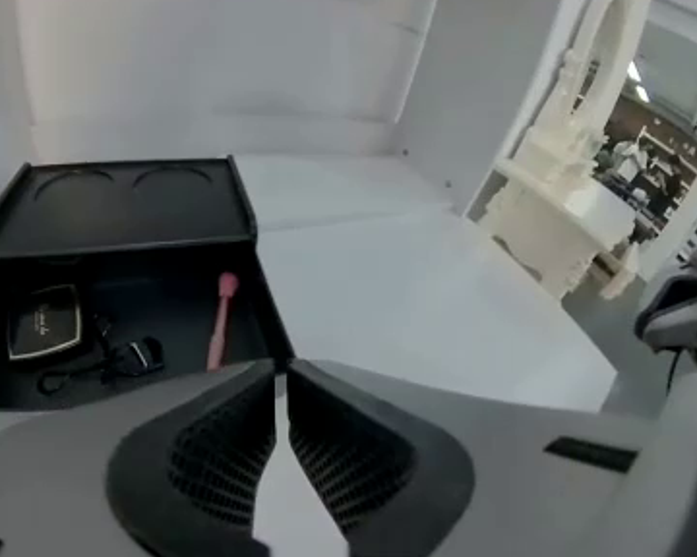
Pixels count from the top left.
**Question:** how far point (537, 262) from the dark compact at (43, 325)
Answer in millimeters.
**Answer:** 1147 millimeters

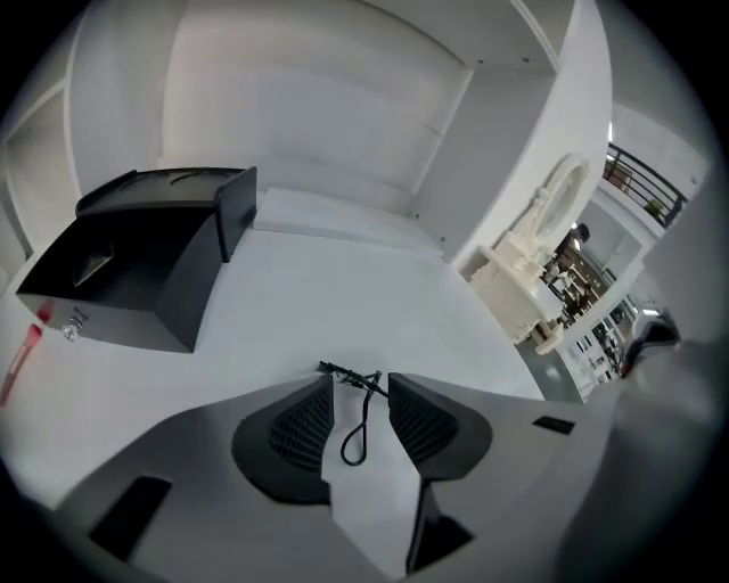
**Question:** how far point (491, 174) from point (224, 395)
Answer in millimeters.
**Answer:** 503 millimeters

